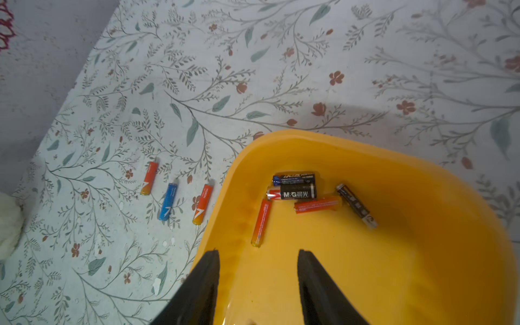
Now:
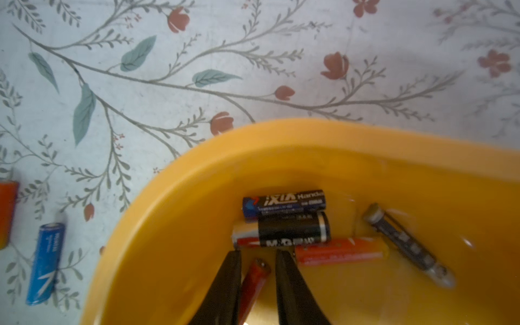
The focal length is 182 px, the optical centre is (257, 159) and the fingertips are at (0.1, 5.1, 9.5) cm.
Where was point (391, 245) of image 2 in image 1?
[345, 202]
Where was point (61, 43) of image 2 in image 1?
[185, 99]
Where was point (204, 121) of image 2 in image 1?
[250, 136]
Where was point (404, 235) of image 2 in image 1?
[353, 198]
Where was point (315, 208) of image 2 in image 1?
[309, 180]
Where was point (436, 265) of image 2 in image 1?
[368, 215]
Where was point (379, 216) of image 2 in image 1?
[341, 186]
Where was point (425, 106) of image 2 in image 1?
[366, 129]
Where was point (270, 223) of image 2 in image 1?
[286, 185]
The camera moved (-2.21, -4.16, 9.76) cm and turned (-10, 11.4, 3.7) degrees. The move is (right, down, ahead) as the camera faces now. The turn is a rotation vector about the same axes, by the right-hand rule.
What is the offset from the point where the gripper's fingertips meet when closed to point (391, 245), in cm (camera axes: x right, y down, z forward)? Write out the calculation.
Same point in image 1: (345, 202)
Lens distortion: small
Without the rotation = (345, 202) rotated by (10, -11.4, -3.7) degrees = (304, 163)
Disparity in x = 304 - 391 = -87 px
Pixels from centre = 304 - 257 = 47 px
Depth = (focal length · move right - pixels from centre · move ahead) / disparity = (182 · (-2.21) - 47 · 9.76) / (-87) = (-402.22 - 458.72) / (-87) = -860.94 / (-87) = 9.9 cm
Right of the camera ≈ 7.3 cm
Down from the camera ≈ 4.4 cm
Offset = (right, down, depth) - fingertips = (7.3, 4.4, 9.9) - (0.1, 5.1, 9.5) = (7.2, -0.7, 0.4) cm
If I closed now, would that point be between the fingertips? no
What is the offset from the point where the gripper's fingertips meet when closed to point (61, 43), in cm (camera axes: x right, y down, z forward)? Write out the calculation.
Same point in image 1: (185, 99)
Lens distortion: small
Without the rotation = (185, 99) rotated by (10, -11.4, -3.7) degrees = (125, 59)
Disparity in x = 125 - 61 = 64 px
Pixels from centre = 125 - 257 = -132 px
Depth = (focal length · move right - pixels from centre · move ahead) / disparity = (182 · (-2.21) - (-132) · 9.76) / 64 = (-402.22 - (-1288.32)) / 64 = 886.1 / 64 = 13.8 cm
Right of the camera ≈ -15.0 cm
Down from the camera ≈ -8.2 cm
Offset = (right, down, depth) - fingertips = (-15.0, -8.2, 13.8) - (0.1, 5.1, 9.5) = (-15.1, -13.3, 4.3) cm
If I closed now, would that point be between the fingertips? no
